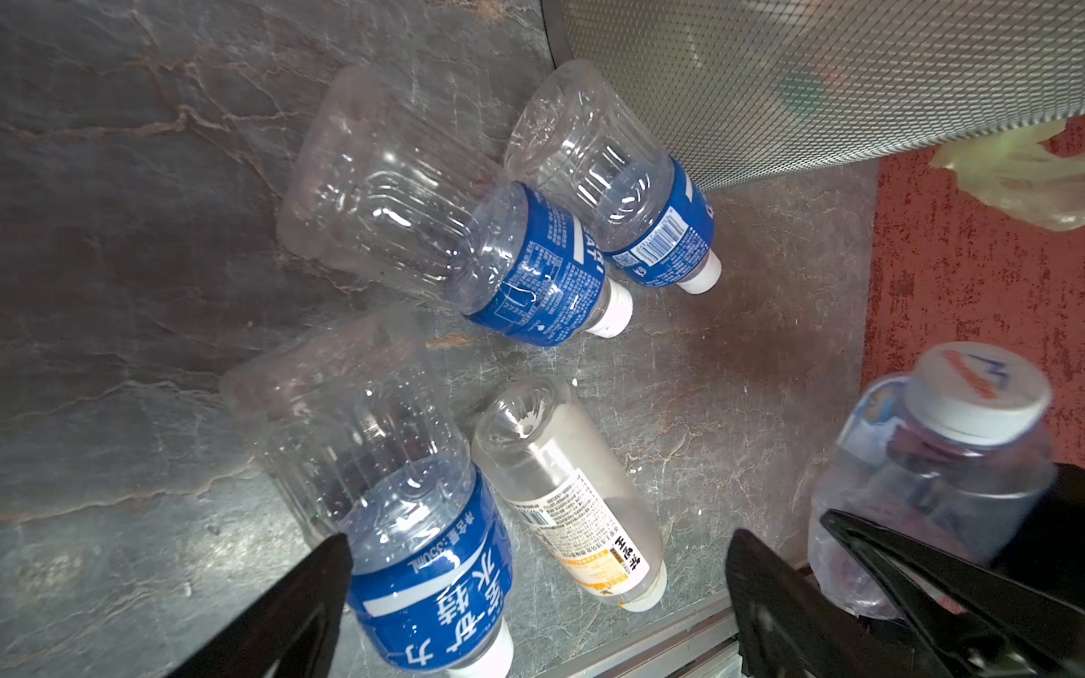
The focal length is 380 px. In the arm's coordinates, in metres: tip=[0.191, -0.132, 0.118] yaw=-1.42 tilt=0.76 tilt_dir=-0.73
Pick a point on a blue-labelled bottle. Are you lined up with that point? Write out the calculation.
Blue-labelled bottle: at (422, 564)
Going straight down, the gripper lands at: (448, 487)
Offset right in the image: about -0.010 m
Offset up in the image: about -0.022 m
Image right, in the arm's axes = (cos(yaw), sin(yaw)) = (cos(-1.42), sin(-1.42)) = (0.150, -0.989)
Image up, in the arm's axes = (-sin(yaw), cos(yaw)) = (0.989, 0.150)
Move = offset right * image right + offset up * image up = -0.010 * (0.150, -0.989) + (-0.022) * (0.989, 0.150) = (-0.023, 0.007) m
Goal = tip + move = (0.191, -0.132) + (-0.023, 0.007) = (0.168, -0.125) m
Length of the move = sqrt((-0.023)^2 + 0.007^2) = 0.024 m
Lined up (within 0.02 m)? 0.024 >= 0.02, so no
